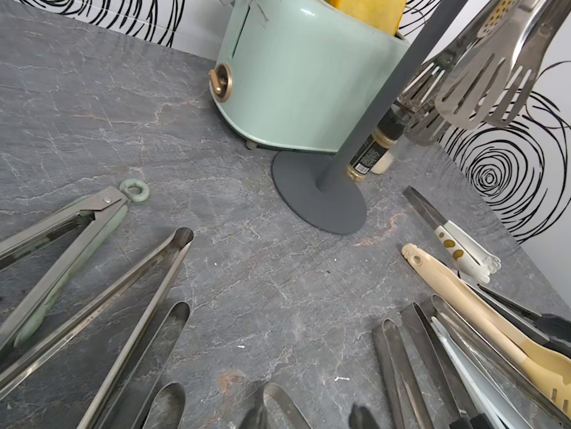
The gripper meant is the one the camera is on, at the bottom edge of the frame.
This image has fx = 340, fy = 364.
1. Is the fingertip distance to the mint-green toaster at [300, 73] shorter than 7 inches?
No.
